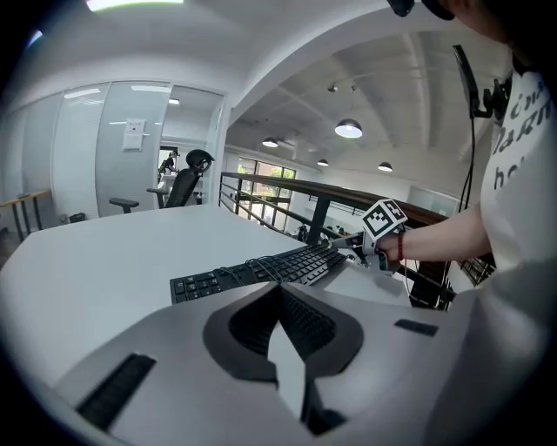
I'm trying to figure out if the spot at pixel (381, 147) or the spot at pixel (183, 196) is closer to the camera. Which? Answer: the spot at pixel (183, 196)
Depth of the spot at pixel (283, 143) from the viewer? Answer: 4.0m
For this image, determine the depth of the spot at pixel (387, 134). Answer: 2.8m
